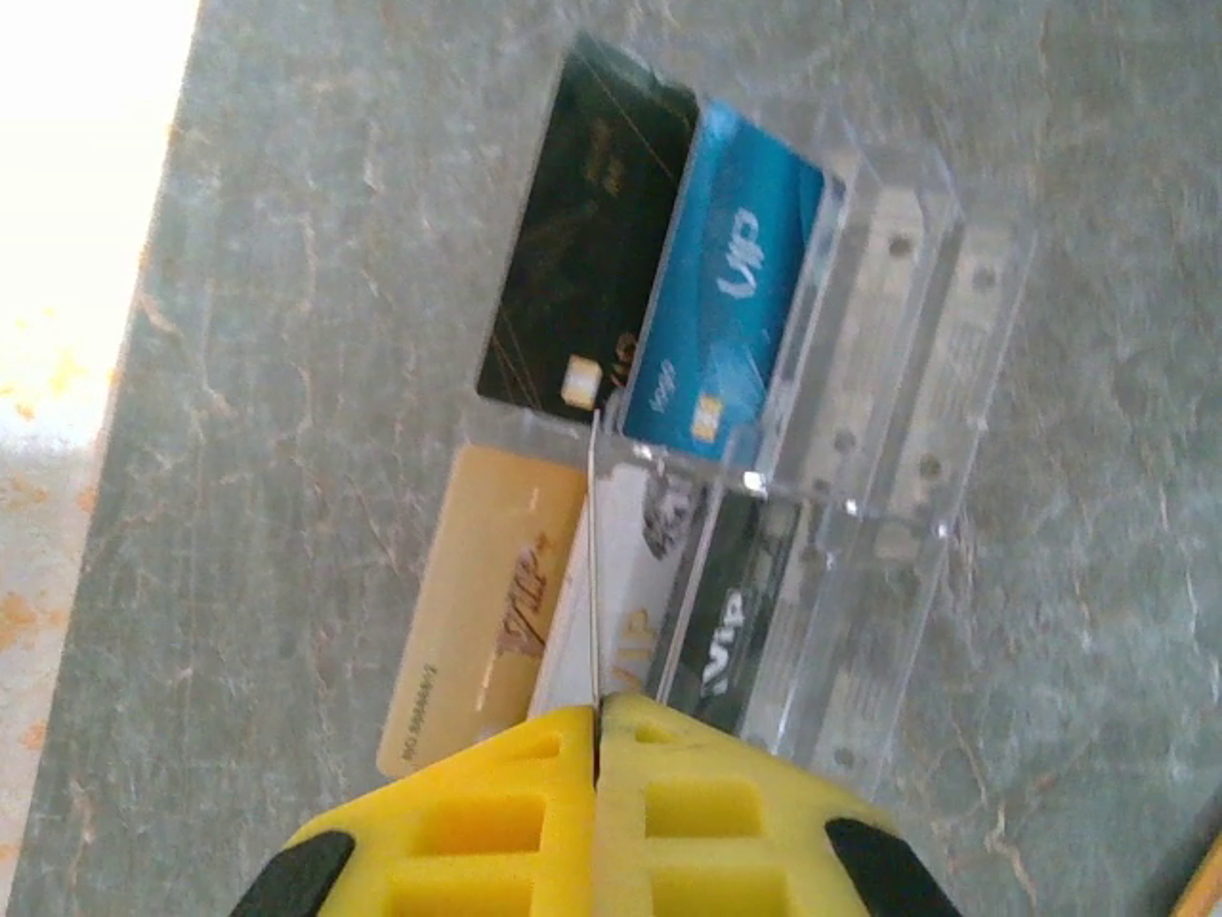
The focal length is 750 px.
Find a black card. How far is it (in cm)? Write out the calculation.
Position in the image: (592, 234)
Opposite edges: (544, 412), (639, 64)
Apparent size = √((639 − 544)² + (412 − 64)²) = 361 px
Actual size ≈ 8.8 cm
Depth = focal length × actual size / apparent size = 750 × 8.8 / 361 = 18.3 cm
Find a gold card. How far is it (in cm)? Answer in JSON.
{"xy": [510, 511], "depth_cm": 18.9}
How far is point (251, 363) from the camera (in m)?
0.374
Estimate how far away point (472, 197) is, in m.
0.323
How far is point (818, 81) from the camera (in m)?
0.264
